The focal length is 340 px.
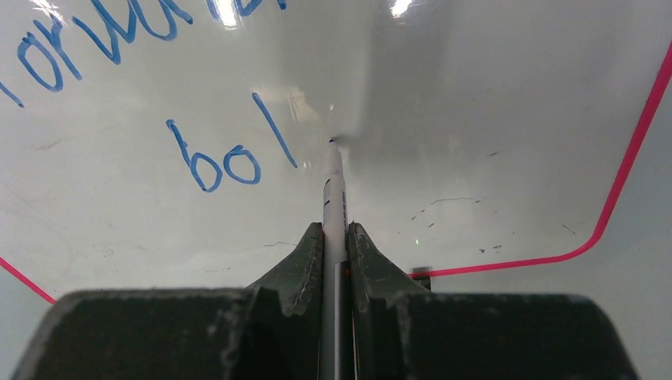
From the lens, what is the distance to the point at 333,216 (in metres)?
0.133

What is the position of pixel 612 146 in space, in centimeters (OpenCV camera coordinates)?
(15.1, -2.5, 18.5)

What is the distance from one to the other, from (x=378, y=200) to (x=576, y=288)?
18.3cm

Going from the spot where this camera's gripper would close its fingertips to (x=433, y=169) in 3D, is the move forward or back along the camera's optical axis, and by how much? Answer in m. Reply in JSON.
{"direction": "forward", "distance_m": 0.048}

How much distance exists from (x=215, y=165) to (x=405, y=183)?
0.112 meters

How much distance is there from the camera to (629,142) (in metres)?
0.184

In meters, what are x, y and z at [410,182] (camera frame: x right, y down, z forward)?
(0.043, -0.006, 0.204)

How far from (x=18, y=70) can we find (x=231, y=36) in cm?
10.7

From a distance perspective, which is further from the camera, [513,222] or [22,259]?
[22,259]

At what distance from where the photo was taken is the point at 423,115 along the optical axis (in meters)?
0.176

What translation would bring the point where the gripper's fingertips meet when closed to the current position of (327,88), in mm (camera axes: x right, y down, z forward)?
(-5, -68, 18)

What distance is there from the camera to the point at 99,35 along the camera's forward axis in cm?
15.2

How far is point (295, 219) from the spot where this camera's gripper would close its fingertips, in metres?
0.079

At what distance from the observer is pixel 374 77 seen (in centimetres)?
16.4

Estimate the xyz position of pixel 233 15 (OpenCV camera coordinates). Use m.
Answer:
(-0.046, -0.077, 0.147)

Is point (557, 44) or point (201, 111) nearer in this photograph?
point (557, 44)

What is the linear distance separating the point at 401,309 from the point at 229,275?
245 millimetres

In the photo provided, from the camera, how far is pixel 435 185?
20.5 centimetres

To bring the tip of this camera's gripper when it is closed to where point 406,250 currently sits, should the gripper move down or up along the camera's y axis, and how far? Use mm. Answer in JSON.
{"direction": "down", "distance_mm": 24}

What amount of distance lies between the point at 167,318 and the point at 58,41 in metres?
0.184

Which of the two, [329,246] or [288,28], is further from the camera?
[288,28]

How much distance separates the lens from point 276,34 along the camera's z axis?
152 millimetres

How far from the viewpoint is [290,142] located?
18.7cm

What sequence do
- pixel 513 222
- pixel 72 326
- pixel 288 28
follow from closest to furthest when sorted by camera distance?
pixel 72 326
pixel 288 28
pixel 513 222

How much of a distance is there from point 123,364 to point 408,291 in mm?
60

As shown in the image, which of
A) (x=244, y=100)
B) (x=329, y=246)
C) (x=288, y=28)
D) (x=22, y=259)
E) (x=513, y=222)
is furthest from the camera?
(x=22, y=259)

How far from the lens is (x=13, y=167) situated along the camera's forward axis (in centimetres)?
19.9
